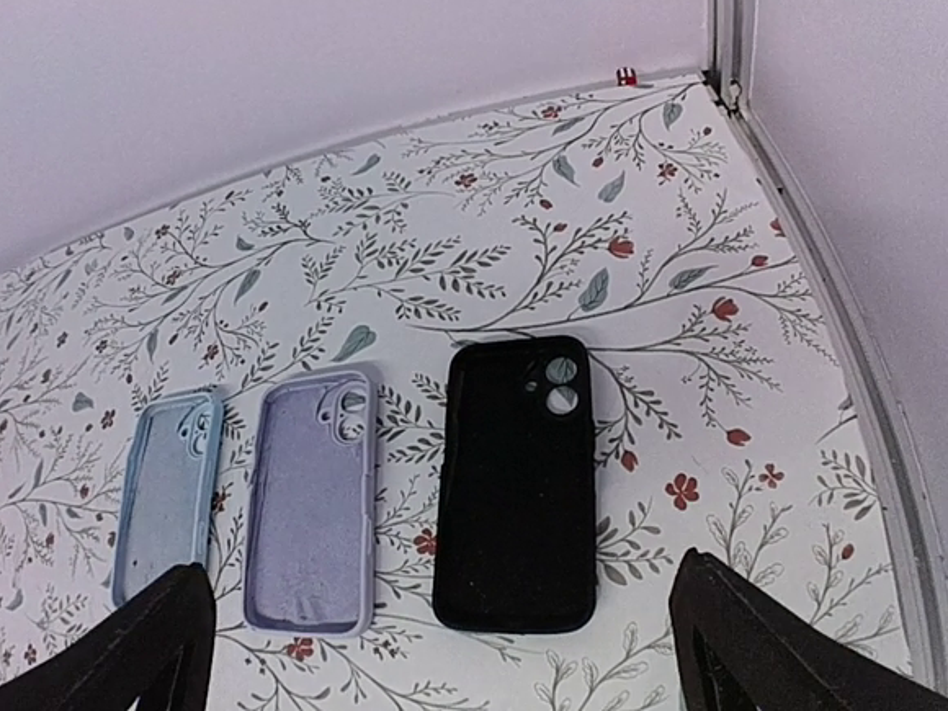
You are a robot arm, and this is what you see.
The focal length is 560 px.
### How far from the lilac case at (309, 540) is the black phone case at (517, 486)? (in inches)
A straight line from the black phone case at (517, 486) to the lilac case at (309, 540) would be 4.5 inches long.

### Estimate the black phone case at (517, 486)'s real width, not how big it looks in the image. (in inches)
The physical width of the black phone case at (517, 486) comes out to 3.0 inches.

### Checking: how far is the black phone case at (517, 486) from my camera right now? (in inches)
The distance from the camera to the black phone case at (517, 486) is 10.3 inches.

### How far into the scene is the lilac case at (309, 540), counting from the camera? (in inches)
From the lens, the lilac case at (309, 540) is about 10.9 inches away.

